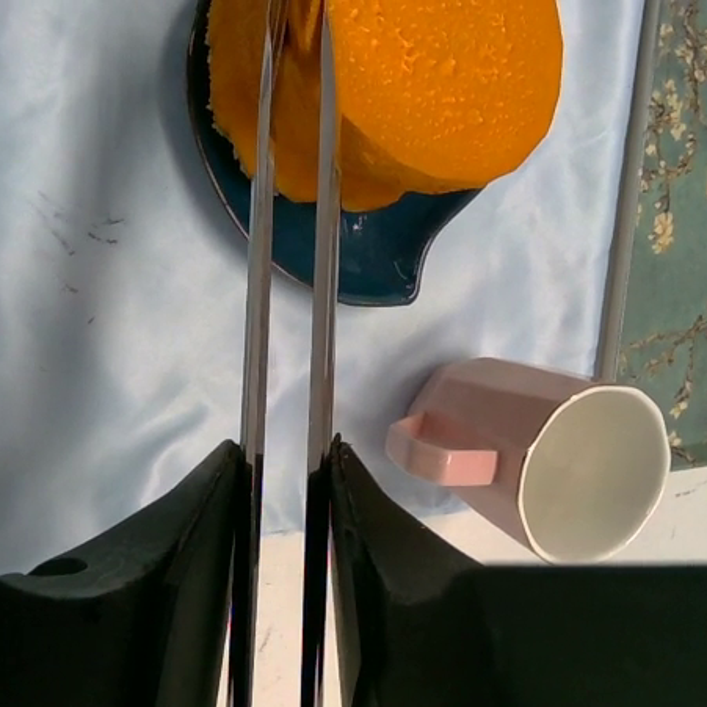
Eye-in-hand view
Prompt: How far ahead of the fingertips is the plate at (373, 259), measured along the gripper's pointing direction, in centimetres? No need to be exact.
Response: 15 cm.

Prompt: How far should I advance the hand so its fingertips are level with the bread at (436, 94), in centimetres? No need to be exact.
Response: 11 cm.

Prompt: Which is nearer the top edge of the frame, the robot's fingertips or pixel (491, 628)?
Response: The robot's fingertips.

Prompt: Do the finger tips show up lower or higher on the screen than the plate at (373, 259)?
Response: Lower.

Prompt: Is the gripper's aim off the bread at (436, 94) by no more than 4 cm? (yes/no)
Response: No.

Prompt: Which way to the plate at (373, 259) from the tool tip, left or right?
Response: Right.

